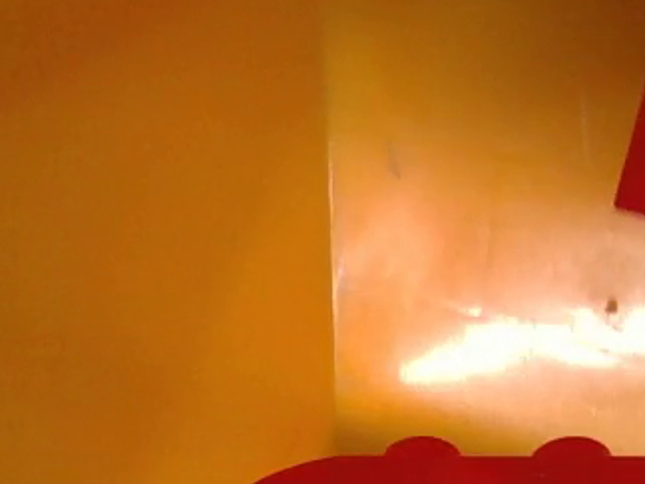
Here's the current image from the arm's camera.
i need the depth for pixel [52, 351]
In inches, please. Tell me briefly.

That's 3.4 in.

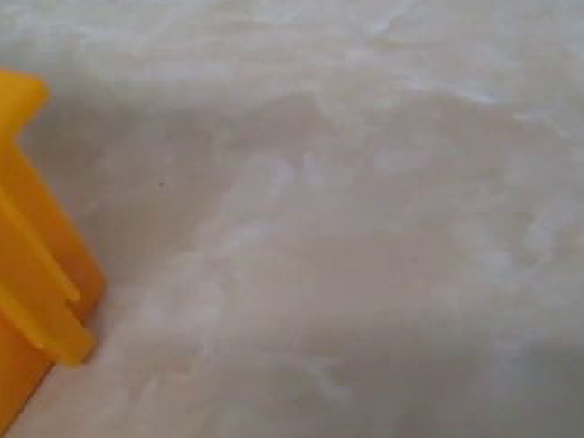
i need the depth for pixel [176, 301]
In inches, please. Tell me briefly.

That's 8.6 in.

